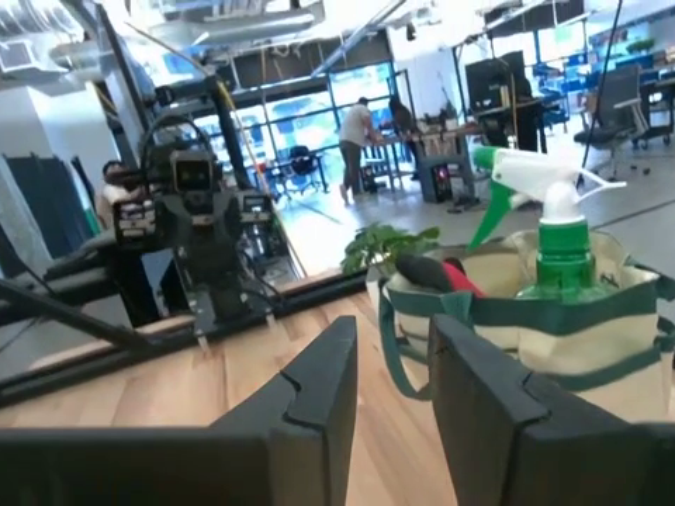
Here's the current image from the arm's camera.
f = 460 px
How far back from the lens is the surface at (394, 23)?
=> 554 cm
How far back from the lens is the surface at (80, 406)?
=> 60 cm
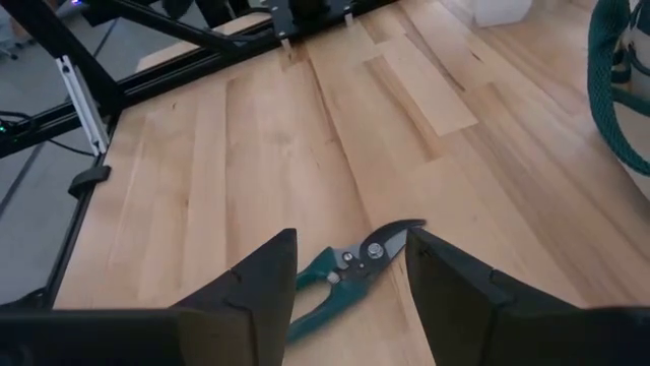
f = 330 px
How far back from the lens is the surface at (404, 53)?
=> 43 cm
How far back from the lens is the surface at (218, 249)?
=> 32 cm
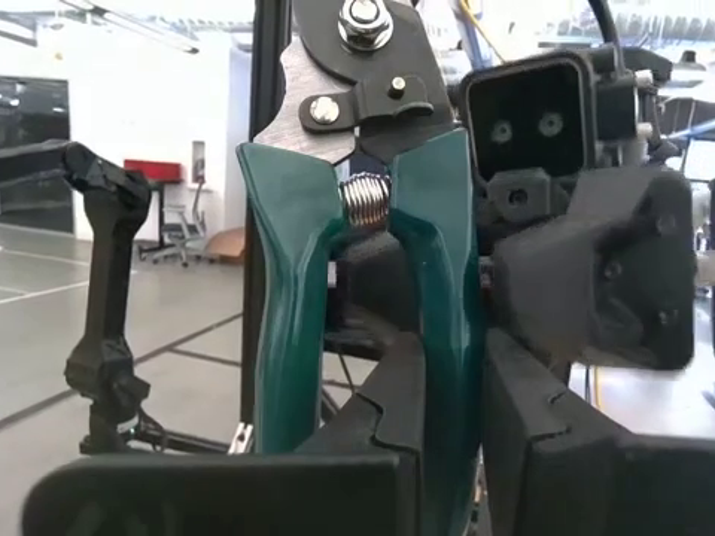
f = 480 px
How far back from the lens is the surface at (48, 151)?
=> 61 cm
How far back from the lens is the surface at (679, 192)?
=> 13 cm
